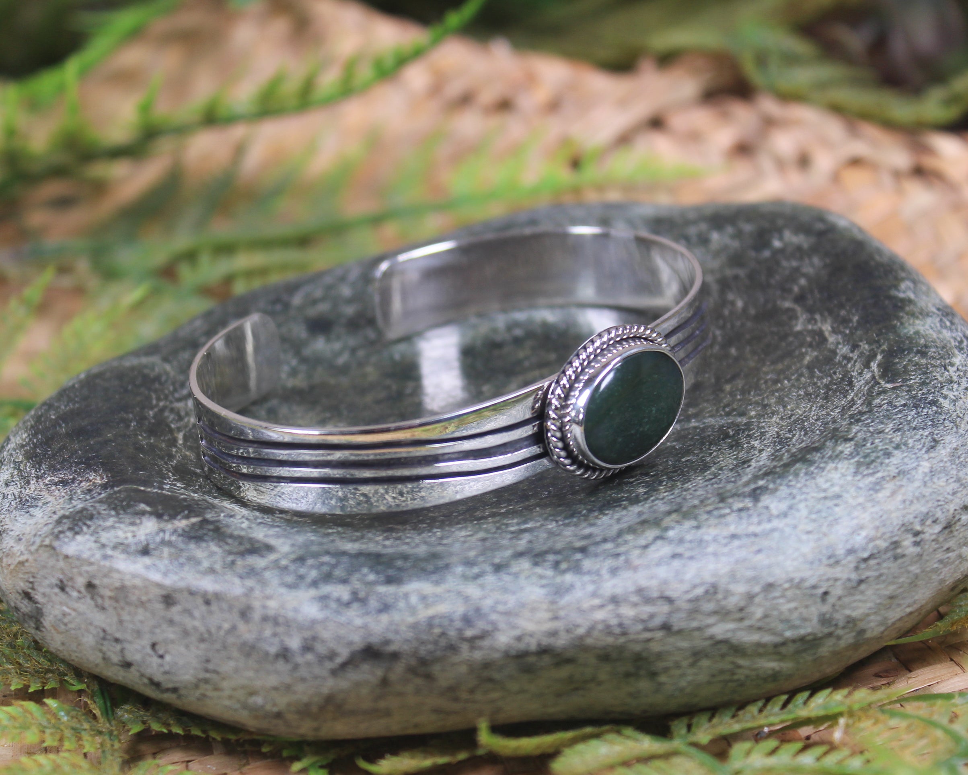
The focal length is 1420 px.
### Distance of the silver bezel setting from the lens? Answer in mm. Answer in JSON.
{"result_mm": 158}

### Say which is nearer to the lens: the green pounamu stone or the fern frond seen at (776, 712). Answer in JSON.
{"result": "fern frond"}

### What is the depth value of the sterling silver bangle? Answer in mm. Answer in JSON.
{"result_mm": 158}

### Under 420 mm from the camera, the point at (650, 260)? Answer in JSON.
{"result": true}

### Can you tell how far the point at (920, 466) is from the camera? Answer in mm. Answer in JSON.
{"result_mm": 139}

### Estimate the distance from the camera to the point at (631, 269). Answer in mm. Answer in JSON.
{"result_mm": 210}

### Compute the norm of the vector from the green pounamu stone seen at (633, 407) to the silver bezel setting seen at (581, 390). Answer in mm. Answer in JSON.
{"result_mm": 6}

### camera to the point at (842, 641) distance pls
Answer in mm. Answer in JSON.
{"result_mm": 136}

